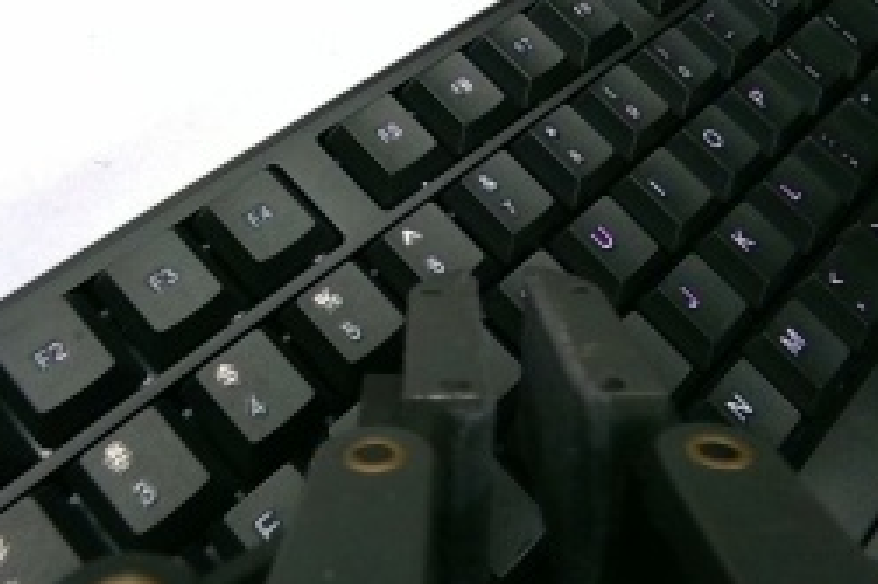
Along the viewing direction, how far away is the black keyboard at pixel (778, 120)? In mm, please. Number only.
162
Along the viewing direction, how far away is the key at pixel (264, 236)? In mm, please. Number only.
124
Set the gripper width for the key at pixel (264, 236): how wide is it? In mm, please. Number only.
16
